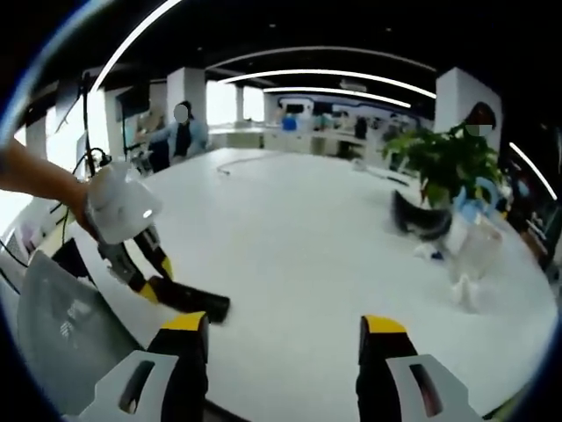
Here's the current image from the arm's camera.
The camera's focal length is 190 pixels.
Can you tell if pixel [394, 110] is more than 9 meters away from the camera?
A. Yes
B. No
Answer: B
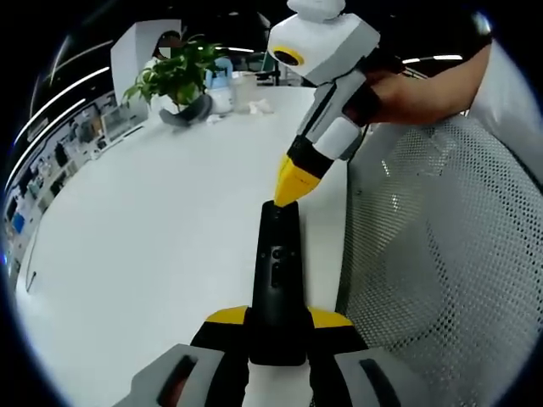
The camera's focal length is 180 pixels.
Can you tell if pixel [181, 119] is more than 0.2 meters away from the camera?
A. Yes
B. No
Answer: A
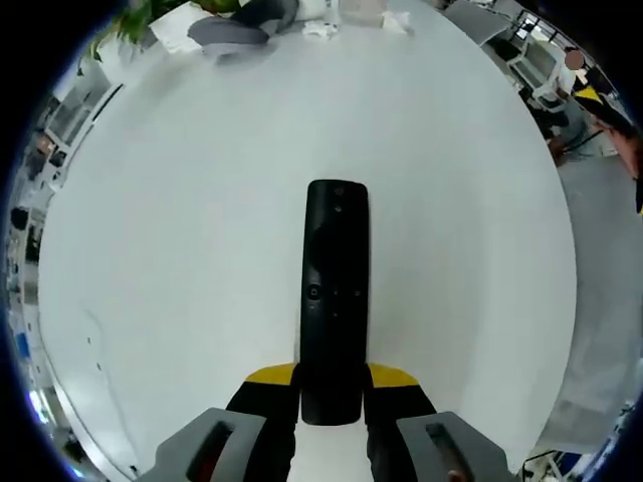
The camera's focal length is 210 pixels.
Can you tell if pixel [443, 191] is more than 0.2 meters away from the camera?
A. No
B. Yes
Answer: A
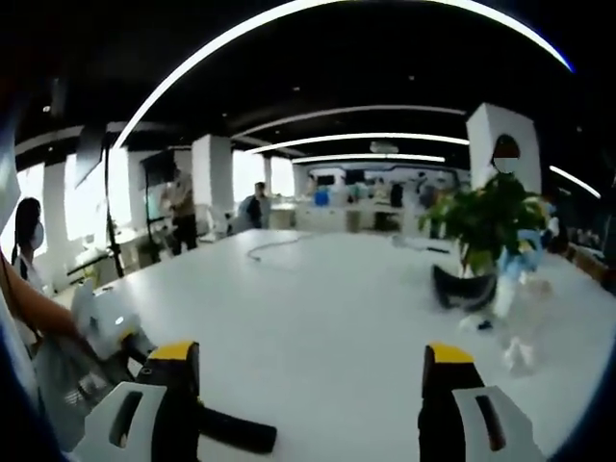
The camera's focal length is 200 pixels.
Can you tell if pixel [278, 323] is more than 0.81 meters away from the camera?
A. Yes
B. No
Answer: B
